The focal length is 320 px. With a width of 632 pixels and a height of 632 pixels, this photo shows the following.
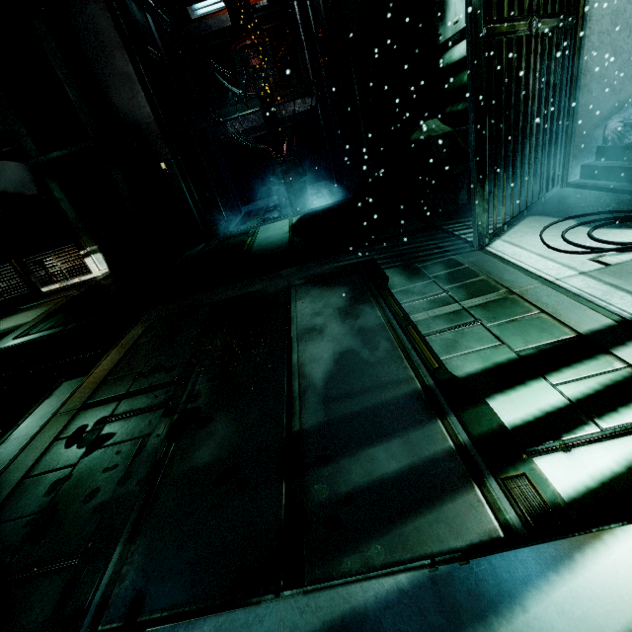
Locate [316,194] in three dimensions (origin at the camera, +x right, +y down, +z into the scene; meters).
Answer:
(0.01, -3.64, 9.42)

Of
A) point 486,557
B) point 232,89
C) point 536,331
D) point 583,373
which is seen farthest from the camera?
point 232,89

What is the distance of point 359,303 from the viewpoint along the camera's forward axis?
2.47 meters

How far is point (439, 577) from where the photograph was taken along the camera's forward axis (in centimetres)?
92

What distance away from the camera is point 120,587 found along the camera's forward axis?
1115 millimetres

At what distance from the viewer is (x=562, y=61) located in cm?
306

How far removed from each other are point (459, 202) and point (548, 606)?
4.21 m

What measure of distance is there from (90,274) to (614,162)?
904 centimetres

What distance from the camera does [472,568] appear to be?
2.99 feet

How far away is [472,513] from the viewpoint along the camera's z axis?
3.36 feet

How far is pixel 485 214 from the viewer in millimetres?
2623

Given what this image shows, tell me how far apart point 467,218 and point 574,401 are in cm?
279

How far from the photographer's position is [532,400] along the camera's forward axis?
1336mm

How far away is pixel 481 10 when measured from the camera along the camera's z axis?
6.63ft

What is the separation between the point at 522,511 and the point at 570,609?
24cm

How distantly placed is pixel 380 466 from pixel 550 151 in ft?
13.0

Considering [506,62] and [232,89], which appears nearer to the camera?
[506,62]

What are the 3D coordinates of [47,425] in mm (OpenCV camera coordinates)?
(-1843, 750, 2172)

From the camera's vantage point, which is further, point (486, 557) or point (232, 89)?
point (232, 89)

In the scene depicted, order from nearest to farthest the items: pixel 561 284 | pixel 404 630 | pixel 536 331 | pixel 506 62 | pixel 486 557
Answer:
pixel 404 630
pixel 486 557
pixel 536 331
pixel 561 284
pixel 506 62

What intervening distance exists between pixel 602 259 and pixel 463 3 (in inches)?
160

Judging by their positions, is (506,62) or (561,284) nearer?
(561,284)

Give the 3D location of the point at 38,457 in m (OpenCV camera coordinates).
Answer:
(-1.66, 0.85, 1.89)
